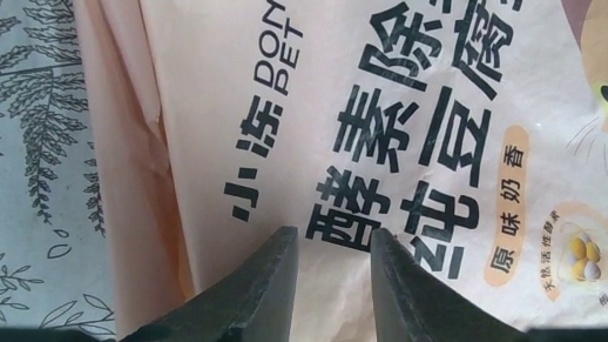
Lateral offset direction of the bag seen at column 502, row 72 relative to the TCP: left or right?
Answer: right
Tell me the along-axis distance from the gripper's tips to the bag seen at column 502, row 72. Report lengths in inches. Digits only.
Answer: 2.1
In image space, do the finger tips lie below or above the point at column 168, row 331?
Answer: above
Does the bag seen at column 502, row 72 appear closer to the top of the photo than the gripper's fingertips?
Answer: yes
